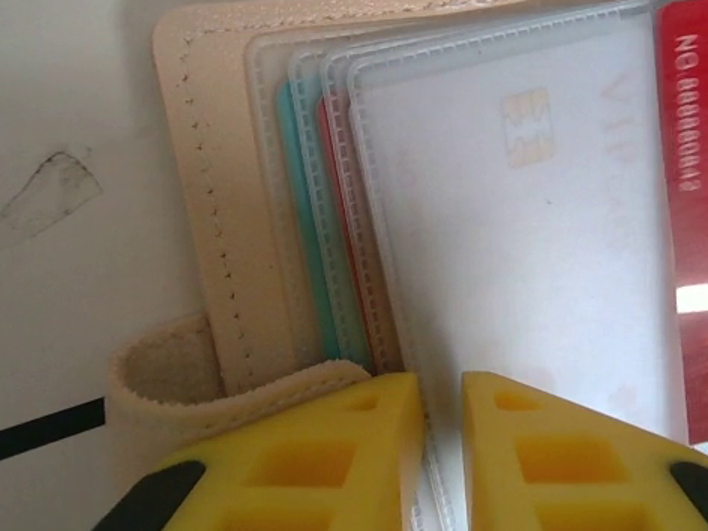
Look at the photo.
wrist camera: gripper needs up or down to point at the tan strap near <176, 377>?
up
